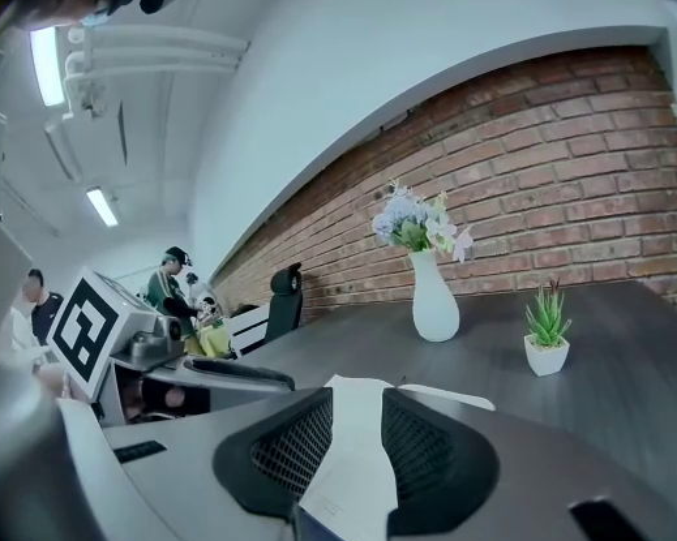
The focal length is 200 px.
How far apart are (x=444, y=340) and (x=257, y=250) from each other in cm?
164.4

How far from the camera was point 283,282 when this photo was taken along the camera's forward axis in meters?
1.089

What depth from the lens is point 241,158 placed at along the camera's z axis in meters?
1.269

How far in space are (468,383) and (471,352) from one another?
89mm

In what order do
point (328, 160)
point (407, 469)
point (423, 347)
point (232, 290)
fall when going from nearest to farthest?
point (407, 469), point (423, 347), point (328, 160), point (232, 290)

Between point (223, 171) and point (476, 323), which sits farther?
point (223, 171)

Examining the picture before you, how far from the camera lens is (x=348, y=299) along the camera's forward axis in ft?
3.346

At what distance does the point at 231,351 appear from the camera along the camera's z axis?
1253 mm

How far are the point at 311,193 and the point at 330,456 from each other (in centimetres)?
109.1

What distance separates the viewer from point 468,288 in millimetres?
590

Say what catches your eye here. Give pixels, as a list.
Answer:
- book (462, 398)

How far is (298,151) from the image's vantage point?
33.70 inches

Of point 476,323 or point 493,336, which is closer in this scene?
point 493,336

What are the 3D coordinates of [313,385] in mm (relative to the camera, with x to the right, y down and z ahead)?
(-56, 238, 370)

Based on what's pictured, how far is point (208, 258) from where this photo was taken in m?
2.639

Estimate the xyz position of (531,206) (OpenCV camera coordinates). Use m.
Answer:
(0.549, -0.204, 0.411)

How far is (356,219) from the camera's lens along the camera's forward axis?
0.879 m

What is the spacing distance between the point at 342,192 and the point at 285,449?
37.45 inches
